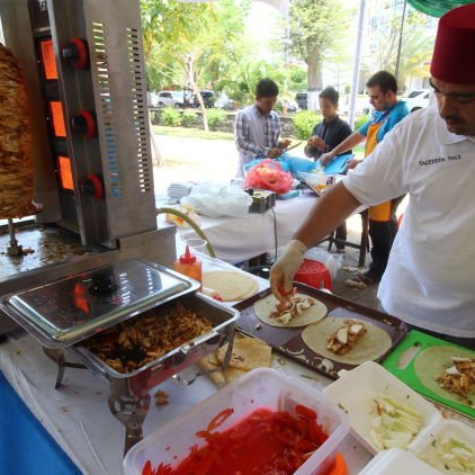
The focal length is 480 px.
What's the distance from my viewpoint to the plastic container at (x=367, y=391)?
Roughly 835mm.
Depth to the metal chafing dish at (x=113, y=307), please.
Roughly 773mm.
